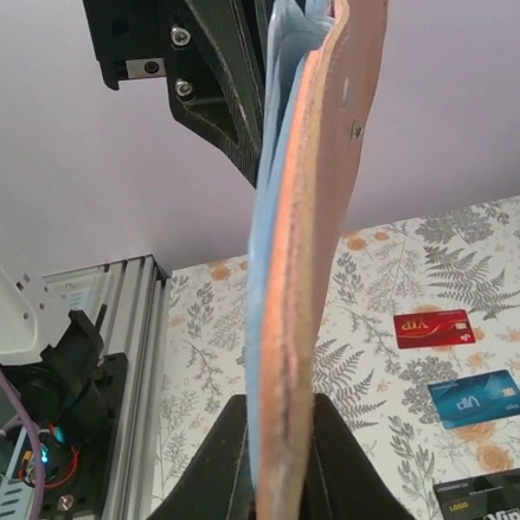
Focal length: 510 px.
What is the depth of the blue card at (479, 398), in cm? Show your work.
True size ≈ 8.5 cm
Edges: (436, 407), (519, 390)
Apparent size = √((519 − 436)² + (407 − 390)²) = 85 px
Distance from the camera = focal length × true size / apparent size = 510 × 8.5 / 85 = 51.0 cm
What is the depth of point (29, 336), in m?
0.438
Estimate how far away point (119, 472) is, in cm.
51.3
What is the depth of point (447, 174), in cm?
78.2
